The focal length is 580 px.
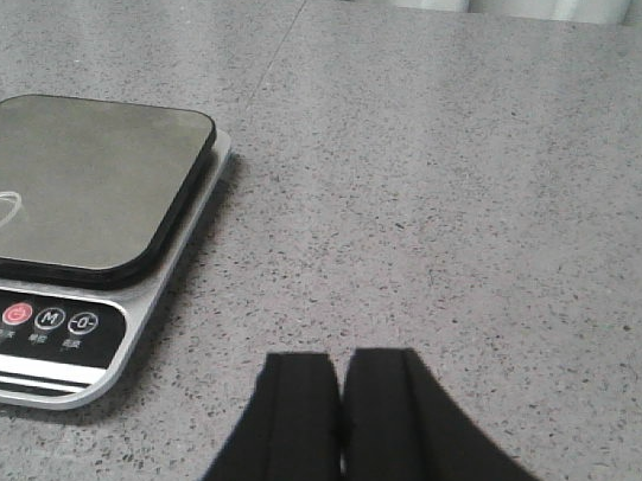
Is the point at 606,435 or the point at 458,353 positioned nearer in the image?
the point at 606,435

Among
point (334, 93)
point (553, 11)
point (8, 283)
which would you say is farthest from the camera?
point (553, 11)

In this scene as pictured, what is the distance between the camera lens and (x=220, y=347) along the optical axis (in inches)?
10.70

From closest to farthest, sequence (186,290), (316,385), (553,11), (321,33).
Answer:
(316,385)
(186,290)
(321,33)
(553,11)

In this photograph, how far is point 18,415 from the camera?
0.798 feet

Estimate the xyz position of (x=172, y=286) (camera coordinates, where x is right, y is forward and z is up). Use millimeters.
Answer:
(-76, 301, -23)

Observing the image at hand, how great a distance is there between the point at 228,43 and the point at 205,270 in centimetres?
29.2

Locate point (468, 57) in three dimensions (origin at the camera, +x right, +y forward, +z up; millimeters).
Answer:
(132, 523, 164)

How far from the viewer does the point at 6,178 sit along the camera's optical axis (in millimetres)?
303

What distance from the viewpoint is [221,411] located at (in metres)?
0.247

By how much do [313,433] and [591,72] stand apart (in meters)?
0.513

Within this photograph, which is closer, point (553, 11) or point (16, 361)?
point (16, 361)

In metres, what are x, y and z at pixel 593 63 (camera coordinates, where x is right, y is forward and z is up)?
(0.243, 0.521, 0.158)

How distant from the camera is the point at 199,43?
52.4cm

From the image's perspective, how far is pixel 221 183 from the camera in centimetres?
36.9

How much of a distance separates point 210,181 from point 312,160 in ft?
0.277

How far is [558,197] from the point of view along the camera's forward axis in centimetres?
36.8

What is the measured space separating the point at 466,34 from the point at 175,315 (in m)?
0.419

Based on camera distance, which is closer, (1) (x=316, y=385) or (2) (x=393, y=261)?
(1) (x=316, y=385)

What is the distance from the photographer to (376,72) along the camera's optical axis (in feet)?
1.621

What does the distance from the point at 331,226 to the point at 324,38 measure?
0.272m

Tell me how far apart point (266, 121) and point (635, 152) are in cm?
26.3

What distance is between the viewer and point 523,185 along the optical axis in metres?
0.377
